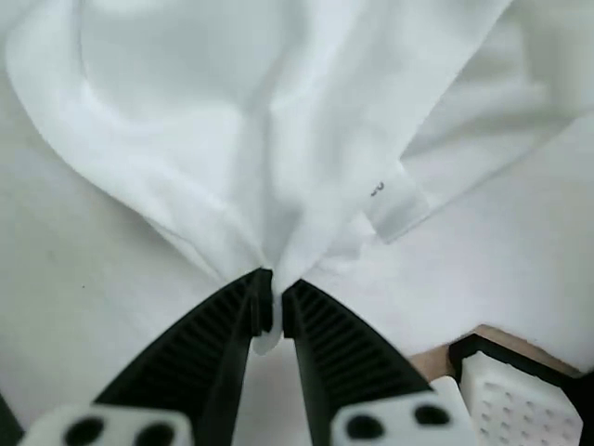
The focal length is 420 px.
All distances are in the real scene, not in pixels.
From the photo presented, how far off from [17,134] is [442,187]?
176 millimetres

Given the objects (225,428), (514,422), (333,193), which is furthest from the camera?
(514,422)

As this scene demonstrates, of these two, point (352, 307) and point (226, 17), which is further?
point (352, 307)

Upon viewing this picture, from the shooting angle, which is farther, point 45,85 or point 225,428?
point 45,85

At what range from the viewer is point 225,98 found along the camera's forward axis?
0.157 metres

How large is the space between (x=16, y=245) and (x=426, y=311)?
0.190m

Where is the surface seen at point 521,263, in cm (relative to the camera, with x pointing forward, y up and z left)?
(18.2, -1.7, -9.7)

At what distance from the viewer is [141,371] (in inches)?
3.51

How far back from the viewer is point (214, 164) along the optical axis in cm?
16.0

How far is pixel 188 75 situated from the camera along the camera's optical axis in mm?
156

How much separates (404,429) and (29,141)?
17.9 centimetres

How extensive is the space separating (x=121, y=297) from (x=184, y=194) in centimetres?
7.2

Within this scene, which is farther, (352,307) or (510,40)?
(352,307)

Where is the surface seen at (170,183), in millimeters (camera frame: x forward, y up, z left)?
(160, 15, 48)

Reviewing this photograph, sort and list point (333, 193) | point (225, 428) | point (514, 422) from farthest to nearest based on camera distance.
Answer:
point (514, 422) > point (333, 193) > point (225, 428)

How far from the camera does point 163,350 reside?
0.095 m

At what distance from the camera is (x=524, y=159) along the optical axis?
16.6 cm

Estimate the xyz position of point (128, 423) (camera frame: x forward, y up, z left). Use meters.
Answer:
(0.072, -0.034, 0.029)

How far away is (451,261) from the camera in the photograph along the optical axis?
0.600 feet

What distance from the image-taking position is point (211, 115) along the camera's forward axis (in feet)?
0.520

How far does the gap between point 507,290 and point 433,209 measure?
52mm

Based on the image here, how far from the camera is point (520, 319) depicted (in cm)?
19.1

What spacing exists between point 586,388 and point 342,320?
16.8 centimetres
